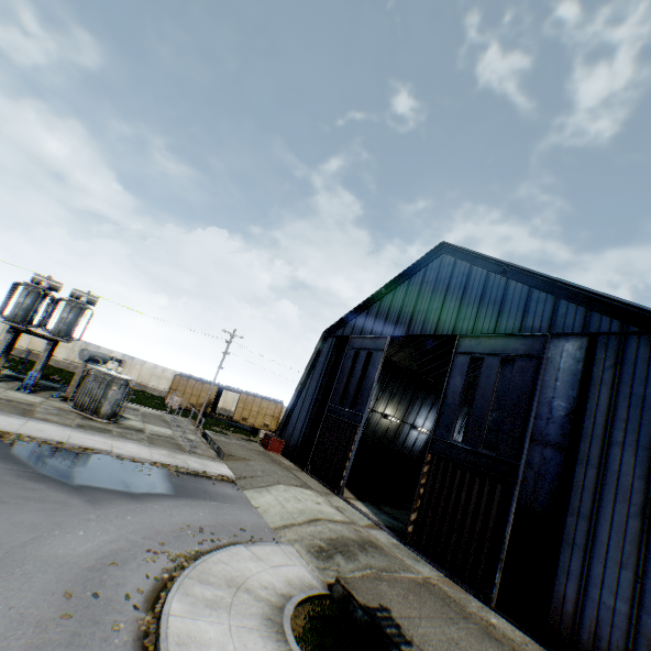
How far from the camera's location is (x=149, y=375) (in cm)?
4386

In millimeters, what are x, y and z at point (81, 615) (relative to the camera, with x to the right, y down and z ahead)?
(-4821, 5765, 6966)

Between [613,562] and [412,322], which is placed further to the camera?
[412,322]

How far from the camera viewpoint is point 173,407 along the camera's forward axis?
3880cm

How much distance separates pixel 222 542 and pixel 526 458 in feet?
38.2

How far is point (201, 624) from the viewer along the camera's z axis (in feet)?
24.6

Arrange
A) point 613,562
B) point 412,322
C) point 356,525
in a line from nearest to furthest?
point 613,562, point 356,525, point 412,322

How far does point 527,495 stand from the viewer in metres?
12.8

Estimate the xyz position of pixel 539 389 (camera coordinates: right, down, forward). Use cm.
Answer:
(871, 264, 1403)

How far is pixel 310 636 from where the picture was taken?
327 inches

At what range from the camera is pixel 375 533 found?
16142 millimetres

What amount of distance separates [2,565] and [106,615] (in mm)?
2602

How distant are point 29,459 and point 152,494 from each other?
15.3 feet

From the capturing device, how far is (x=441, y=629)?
374 inches

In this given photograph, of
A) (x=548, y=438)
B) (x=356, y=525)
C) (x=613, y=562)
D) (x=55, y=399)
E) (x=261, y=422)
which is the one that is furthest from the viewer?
(x=261, y=422)

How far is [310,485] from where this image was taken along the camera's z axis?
21.5m

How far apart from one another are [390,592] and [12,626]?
30.6 ft

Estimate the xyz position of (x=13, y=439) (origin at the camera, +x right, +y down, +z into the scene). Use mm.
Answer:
(-12988, 4784, 14899)

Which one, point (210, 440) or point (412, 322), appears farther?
point (210, 440)

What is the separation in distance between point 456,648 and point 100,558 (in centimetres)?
943

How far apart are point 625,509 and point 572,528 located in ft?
5.63

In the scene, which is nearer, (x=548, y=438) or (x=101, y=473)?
(x=548, y=438)

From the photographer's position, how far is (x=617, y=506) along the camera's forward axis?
10.6 m
